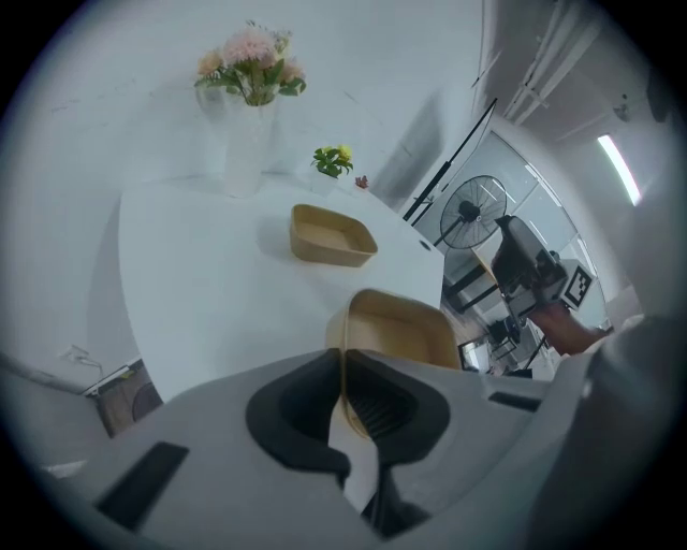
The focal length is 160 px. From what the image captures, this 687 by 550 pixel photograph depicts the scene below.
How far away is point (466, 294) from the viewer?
2.509 m

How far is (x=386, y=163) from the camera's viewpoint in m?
0.940

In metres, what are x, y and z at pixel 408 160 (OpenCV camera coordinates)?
(0.541, -0.914, 1.128)

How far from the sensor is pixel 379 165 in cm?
89.3

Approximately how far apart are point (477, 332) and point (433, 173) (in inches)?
103.82

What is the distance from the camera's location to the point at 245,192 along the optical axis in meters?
0.300

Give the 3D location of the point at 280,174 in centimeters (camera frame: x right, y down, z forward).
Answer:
(-20.4, -31.7, 46.5)

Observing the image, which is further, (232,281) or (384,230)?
(384,230)

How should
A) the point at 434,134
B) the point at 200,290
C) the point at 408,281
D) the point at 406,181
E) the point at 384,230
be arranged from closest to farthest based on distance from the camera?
the point at 200,290
the point at 408,281
the point at 384,230
the point at 434,134
the point at 406,181

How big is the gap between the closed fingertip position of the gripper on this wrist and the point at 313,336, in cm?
10.9

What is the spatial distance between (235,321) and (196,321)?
0.151ft

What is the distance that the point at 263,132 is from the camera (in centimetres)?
22.6

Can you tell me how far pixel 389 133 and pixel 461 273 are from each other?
9.390ft

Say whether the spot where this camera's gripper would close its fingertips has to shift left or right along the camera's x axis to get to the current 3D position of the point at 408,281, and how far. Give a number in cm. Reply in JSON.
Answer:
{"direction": "right", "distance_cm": 16.2}

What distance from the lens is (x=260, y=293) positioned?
204 millimetres

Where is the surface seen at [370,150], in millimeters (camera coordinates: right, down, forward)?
(143, -618, 711)

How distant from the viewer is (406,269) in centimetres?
44.0

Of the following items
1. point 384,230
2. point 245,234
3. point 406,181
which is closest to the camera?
point 245,234

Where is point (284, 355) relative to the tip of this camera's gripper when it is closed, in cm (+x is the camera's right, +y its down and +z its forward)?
(-7.6, 4.6, 6.1)

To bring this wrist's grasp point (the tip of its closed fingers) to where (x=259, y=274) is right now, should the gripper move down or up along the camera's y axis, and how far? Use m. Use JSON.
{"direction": "up", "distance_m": 0.048}

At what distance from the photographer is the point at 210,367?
126mm

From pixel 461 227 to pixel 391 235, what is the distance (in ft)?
4.827

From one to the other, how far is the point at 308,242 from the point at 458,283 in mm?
2886

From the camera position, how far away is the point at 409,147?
37.91 inches

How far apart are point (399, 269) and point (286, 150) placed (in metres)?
0.489

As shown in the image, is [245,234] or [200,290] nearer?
[200,290]

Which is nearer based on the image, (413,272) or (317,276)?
(317,276)
